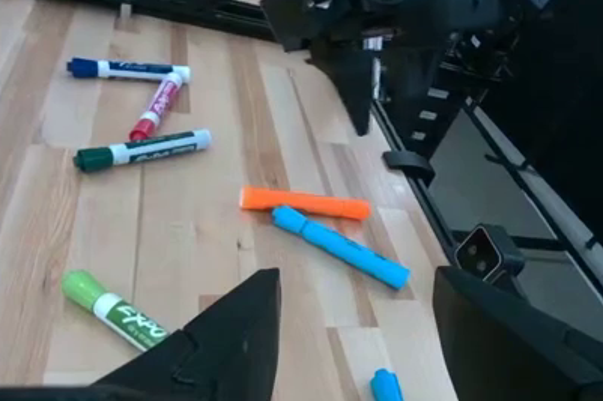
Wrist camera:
Would the green-capped marker at [84, 292] lead if the red marker at [149, 122] and the green-capped marker at [84, 292] got reeled in toward the camera together?
Answer: Yes.
Swiping on a touchscreen showing this image from the orange marker at [259, 200] straight over to the red marker at [149, 122], would the swipe go right or left?
Answer: Left.
Which wording, closer to or farther from, turns 'the green-capped marker at [84, 292] is ___ the lens than the red marker at [149, 122]' into an incorrect statement?
Answer: Farther from.
If a cloth were dragged sideways across the view toward the left, which would be the final one it met, the orange marker at [259, 200] or the green-capped marker at [84, 292]?
Answer: The green-capped marker.
Assuming x increases rightward, does the green-capped marker at [84, 292] have a larger x-coordinate than the image's centre pixel?
Answer: No.
